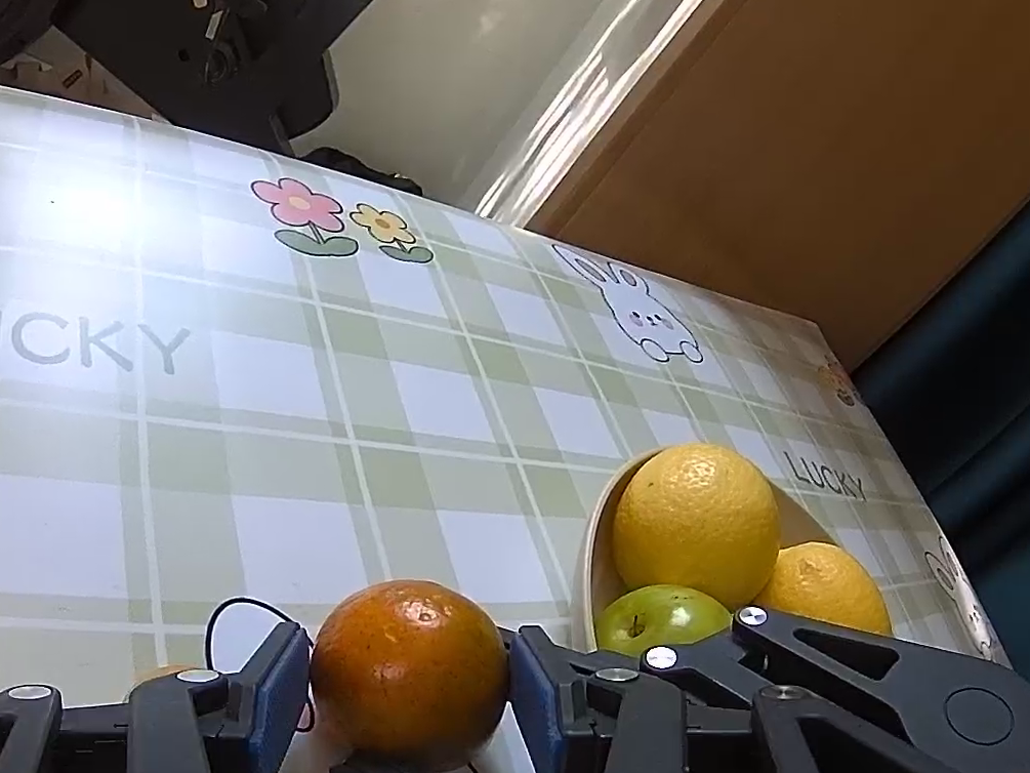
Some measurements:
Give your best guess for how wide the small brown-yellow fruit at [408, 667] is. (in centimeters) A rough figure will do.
approx. 4 centimeters

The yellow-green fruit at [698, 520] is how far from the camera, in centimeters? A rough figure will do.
approx. 21 centimeters

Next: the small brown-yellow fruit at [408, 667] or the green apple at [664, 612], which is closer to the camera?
the small brown-yellow fruit

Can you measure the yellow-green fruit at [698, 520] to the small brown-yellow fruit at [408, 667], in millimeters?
approx. 116 millimeters

